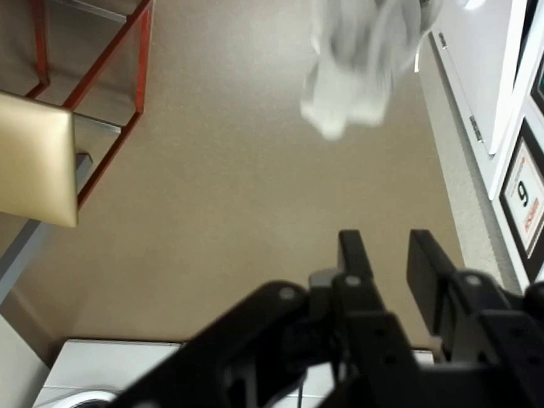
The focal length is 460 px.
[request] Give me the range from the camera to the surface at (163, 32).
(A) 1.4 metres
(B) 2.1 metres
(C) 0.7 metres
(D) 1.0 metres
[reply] (A)
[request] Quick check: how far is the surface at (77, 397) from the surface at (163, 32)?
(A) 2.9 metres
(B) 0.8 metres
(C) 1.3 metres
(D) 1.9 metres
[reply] (D)
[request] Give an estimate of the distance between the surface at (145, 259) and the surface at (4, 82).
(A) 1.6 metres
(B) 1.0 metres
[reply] (B)
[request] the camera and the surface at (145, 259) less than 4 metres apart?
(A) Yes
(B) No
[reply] (A)
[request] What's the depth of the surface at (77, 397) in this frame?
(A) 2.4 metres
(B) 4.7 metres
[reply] (A)
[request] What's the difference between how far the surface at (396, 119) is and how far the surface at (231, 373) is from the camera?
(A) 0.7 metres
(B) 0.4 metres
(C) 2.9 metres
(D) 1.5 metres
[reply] (D)
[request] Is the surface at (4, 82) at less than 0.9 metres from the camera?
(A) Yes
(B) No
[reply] (B)
